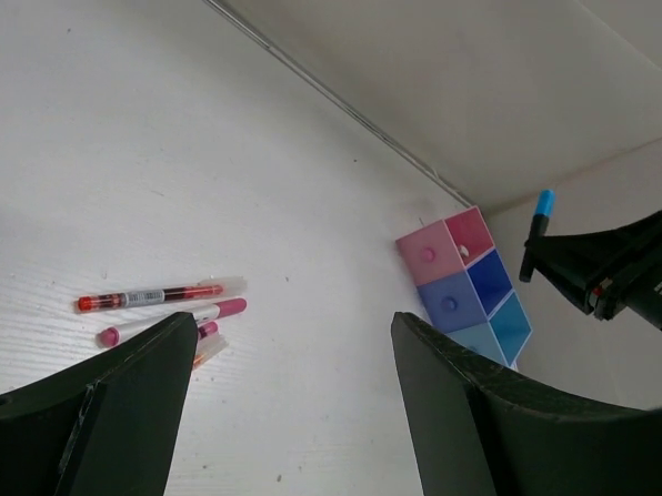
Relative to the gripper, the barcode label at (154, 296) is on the left.
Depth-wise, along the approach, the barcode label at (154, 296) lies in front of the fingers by 10.6 centimetres.
